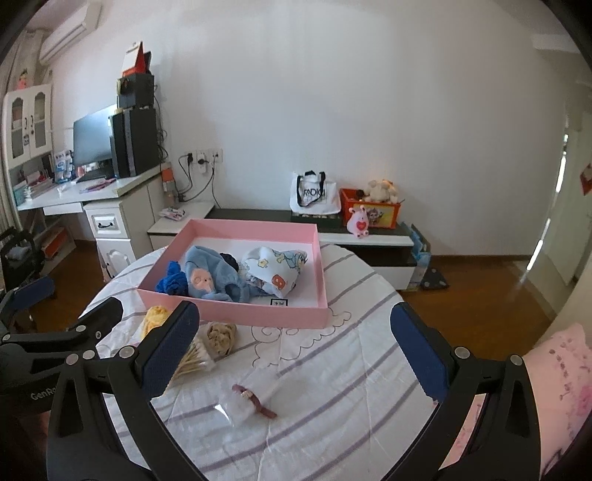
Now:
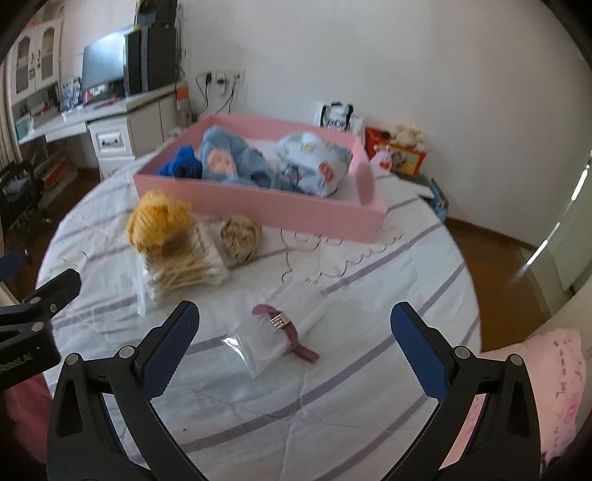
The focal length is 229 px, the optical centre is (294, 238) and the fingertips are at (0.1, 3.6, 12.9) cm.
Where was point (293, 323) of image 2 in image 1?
[256, 395]
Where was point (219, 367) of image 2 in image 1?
[213, 423]
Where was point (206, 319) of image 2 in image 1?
[203, 394]
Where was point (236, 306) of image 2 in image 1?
[222, 384]
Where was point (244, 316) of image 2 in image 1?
[227, 390]
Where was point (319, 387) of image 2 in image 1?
[279, 433]
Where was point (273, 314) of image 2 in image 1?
[242, 391]
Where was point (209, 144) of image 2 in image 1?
[190, 264]
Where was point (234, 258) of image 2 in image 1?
[218, 353]
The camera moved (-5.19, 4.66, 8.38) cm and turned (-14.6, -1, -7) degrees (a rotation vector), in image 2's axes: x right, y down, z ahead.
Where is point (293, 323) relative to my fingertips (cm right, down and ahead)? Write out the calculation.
Same point in image 1: (256, 395)
Lens distortion: too large to triangulate
Depth ≈ 16.0 cm
Right of the camera ≈ 0.0 cm
Down from the camera ≈ 6.2 cm
From the fingertips = (right, down, depth) - fingertips = (0.0, 6.2, 16.0) - (0.1, 3.6, 12.9) = (-0.1, 2.6, 3.1) cm
If I closed now, would that point be between the fingertips? no
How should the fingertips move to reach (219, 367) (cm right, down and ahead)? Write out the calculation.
Same point in image 1: (213, 423)
Lens distortion: too large to triangulate
Depth ≈ 13.5 cm
Right of the camera ≈ -5.2 cm
Down from the camera ≈ 9.0 cm
From the fingertips = (right, down, depth) - fingertips = (-5.2, 9.0, 13.5) - (0.1, 3.6, 12.9) = (-5.3, 5.4, 0.6) cm
If I closed now, would that point be between the fingertips? no
